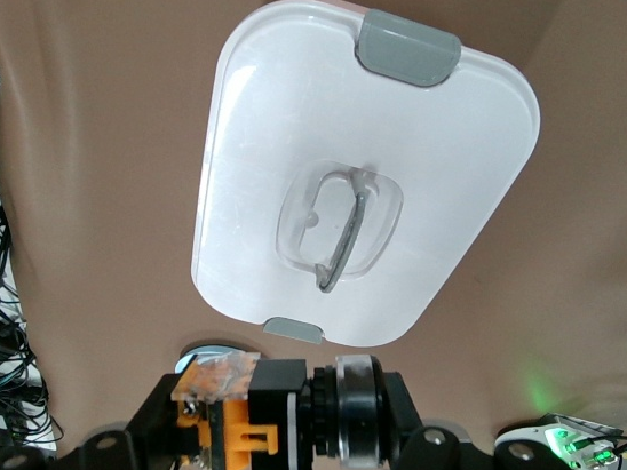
Please identify which of the white box at (263, 181) and the orange switch at (241, 423) is nearest the camera.
=> The orange switch is closer.
For this image, is pixel (269, 421) less than 29cm away from the camera? Yes or no?
=> Yes.
Okay, pixel (572, 349) versus pixel (55, 148): which one's closer to the camera?
=> Closer: pixel (55, 148)
Where along the depth axis is pixel (409, 64), counting from the camera? Round it.
=> 28cm.
Could you tell me how far apart the white box at (263, 181) and pixel (572, 349) really are? Round it.
=> They're about 63cm apart.
How far back from the lens is pixel (619, 254)? Round it.
=> 58cm, roughly.
Of the two, pixel (391, 32) and pixel (405, 311), which one is farther back?
=> Pixel (405, 311), by depth.
